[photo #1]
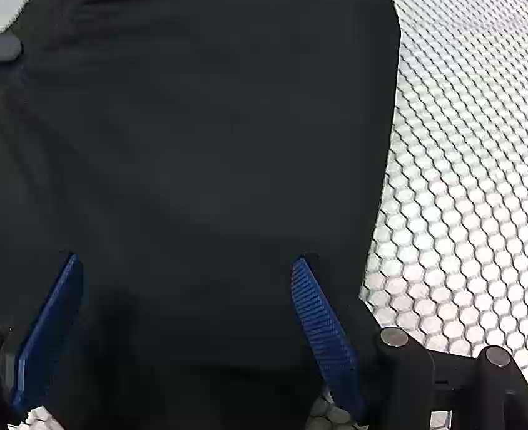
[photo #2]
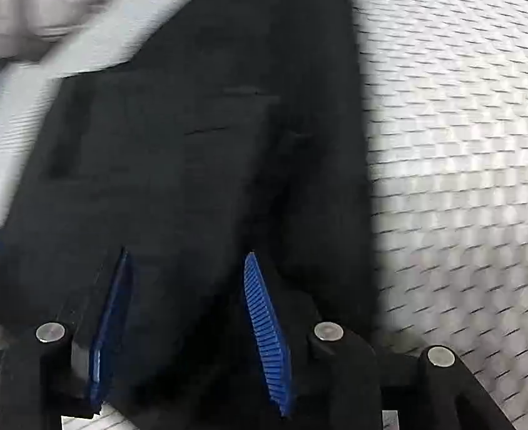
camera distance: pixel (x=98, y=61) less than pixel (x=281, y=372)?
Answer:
No
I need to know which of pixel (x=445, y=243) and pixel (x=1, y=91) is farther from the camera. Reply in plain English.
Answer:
That would be pixel (x=1, y=91).
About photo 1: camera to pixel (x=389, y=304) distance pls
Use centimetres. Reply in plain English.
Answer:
That's 16.1 centimetres.
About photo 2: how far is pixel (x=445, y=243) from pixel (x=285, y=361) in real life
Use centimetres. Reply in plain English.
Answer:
8.2 centimetres
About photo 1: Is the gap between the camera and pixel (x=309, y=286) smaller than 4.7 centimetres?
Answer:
No
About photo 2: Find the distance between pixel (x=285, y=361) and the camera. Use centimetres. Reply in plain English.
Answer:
Around 7.7 centimetres.
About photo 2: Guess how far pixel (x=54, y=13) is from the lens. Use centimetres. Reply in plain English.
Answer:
46.4 centimetres from the camera.
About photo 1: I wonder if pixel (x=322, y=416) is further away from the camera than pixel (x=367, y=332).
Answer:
Yes
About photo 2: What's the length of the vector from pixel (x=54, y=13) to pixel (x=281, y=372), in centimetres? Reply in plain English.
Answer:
The distance is about 60.7 centimetres.
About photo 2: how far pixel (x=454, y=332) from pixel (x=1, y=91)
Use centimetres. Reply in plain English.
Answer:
Somewhere around 83.7 centimetres.
